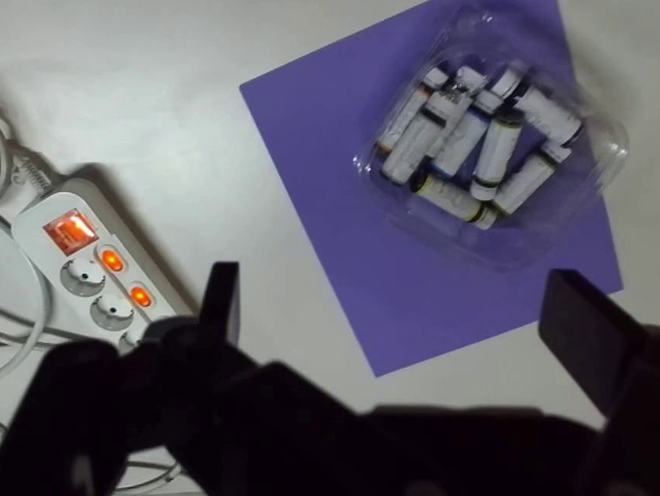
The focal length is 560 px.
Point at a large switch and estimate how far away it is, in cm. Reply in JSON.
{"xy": [70, 232], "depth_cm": 47.4}
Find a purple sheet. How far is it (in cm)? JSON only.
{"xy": [324, 196], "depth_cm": 50.6}
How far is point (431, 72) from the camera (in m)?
0.44
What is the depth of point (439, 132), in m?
0.44
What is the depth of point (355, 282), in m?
0.54
